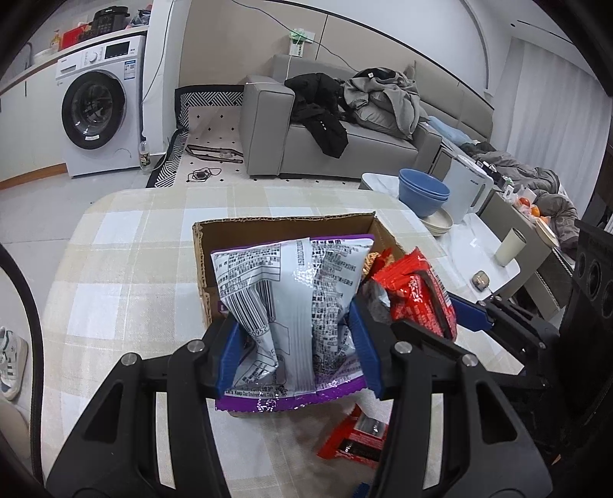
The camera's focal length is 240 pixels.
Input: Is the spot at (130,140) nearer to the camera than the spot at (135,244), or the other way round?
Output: It's the spot at (135,244).
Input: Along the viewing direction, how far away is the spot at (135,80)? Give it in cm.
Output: Its depth is about 92.5 centimeters.
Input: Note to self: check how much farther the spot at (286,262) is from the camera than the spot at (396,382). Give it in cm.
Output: The gap is 4.6 centimeters.
